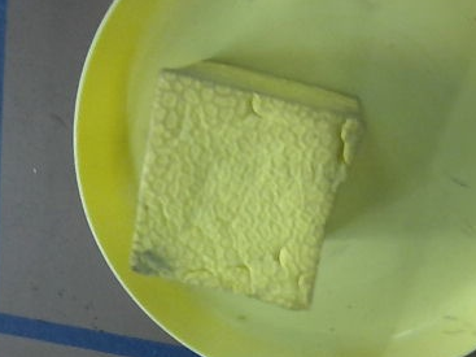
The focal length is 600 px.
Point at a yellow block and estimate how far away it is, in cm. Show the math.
Position in the image: (244, 184)
Opposite edges: (143, 160), (332, 204)
Size in the image = √((332 − 143)² + (204 − 160)²) = 194 px
True size ≈ 5.5 cm
Distance = focal length × true size ÷ size in the image = 600 × 5.5 ÷ 194 = 17.0 cm
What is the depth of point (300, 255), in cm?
17.5
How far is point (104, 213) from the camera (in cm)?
22.4
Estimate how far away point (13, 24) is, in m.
0.222
